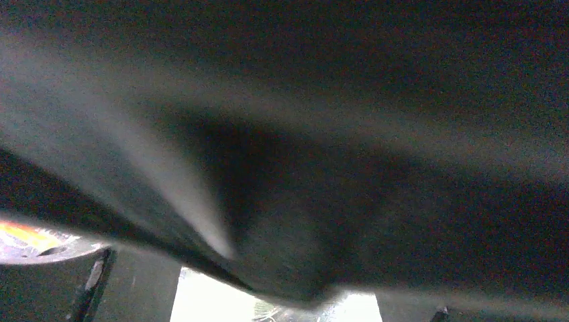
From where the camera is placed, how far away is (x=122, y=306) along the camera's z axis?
70 mm

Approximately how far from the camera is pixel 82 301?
0.058 m

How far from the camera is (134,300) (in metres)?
0.075

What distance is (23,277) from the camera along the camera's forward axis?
0.151 feet

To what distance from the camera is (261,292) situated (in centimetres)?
6.3
